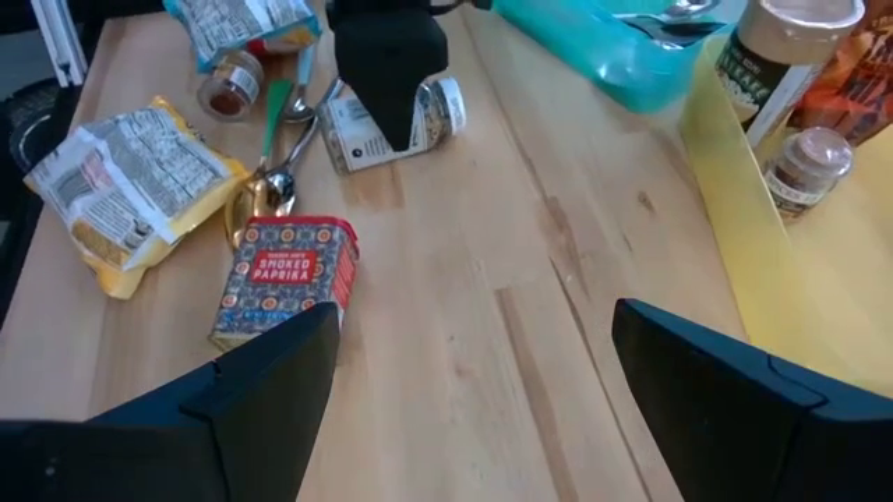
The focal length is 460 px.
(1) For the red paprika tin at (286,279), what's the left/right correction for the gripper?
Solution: 4.0in left
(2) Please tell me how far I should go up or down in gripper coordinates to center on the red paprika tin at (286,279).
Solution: 2.0in down
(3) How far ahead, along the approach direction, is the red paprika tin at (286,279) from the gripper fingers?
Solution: about 5.5in
